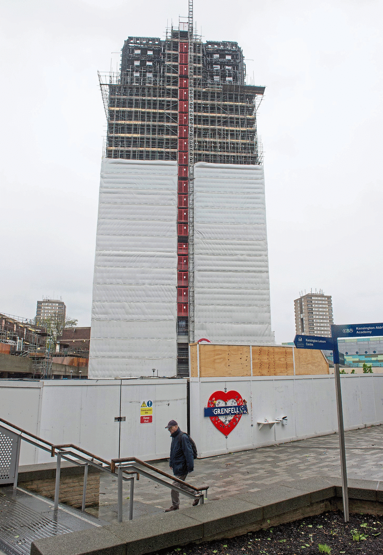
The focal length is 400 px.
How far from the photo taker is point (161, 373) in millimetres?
33344

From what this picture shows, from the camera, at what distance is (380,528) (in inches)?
205

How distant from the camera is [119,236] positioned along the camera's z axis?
35.7 meters

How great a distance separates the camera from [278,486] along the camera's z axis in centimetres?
607

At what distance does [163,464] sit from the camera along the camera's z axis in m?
11.0

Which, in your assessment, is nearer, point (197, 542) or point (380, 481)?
point (197, 542)

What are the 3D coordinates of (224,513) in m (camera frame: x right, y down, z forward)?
(0.40, 2.91, 4.89)

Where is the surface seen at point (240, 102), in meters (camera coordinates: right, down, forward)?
(5.41, -19.36, 43.88)

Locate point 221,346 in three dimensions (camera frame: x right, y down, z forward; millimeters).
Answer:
(988, 2251, 12992)

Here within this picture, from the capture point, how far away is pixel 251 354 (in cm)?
1372

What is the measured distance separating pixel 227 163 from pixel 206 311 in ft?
53.9

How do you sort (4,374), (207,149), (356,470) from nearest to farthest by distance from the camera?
(356,470) < (4,374) < (207,149)

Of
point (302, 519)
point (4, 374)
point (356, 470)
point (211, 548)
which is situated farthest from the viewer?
point (4, 374)

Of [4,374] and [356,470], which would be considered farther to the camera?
[4,374]

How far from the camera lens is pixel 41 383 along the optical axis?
32.1 feet

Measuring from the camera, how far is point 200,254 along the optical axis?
36094 mm

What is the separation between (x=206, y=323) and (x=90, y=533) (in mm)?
30780

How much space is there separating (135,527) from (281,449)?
9366 millimetres

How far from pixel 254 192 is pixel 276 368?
88.6ft

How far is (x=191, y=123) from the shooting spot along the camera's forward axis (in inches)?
1640

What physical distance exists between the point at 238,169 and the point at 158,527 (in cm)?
3752

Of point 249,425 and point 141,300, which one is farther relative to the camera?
point 141,300

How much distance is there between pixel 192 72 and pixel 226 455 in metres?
43.2
